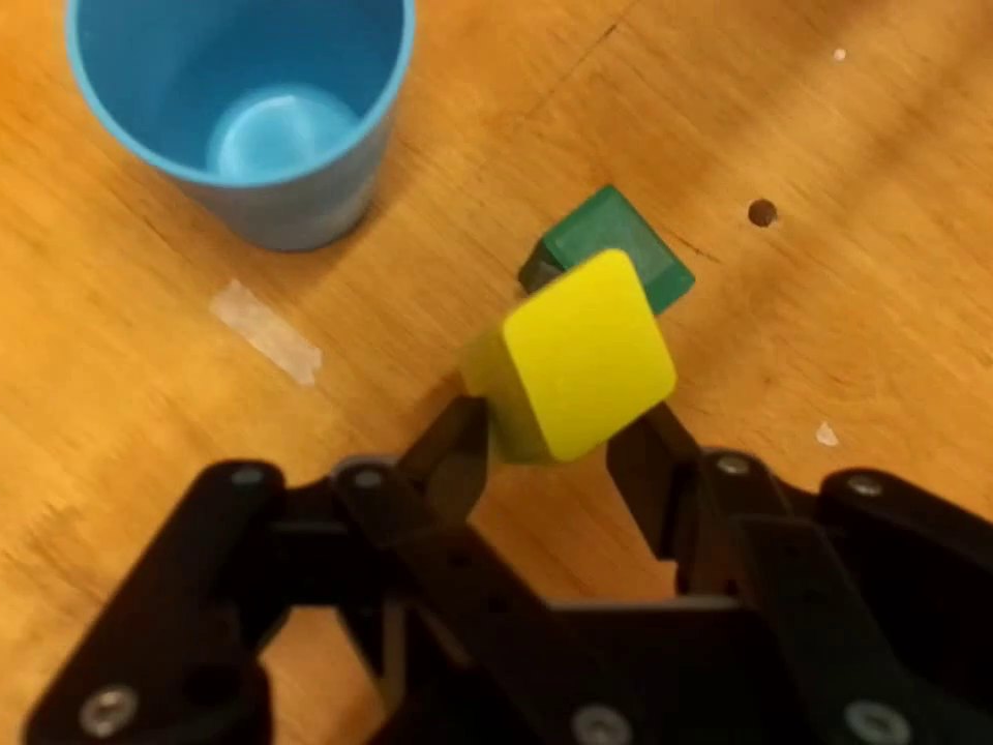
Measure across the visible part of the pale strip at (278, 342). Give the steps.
Real span: about 4.2 cm
Endpoints: (219, 292), (316, 373)
Apparent span = sqrt((316 - 219)^2 + (373 - 292)^2) = 126 px
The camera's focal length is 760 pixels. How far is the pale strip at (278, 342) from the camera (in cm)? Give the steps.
Distance from the camera = focal length * real span / apparent span = 760 * 4.2 / 126 = 25.3 cm
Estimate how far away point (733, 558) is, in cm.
9.7
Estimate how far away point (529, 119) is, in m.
0.26
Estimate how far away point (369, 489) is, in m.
0.12
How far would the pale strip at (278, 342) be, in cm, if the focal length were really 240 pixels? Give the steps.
Distance from the camera = focal length * real span / apparent span = 240 * 4.2 / 126 = 8.0 cm
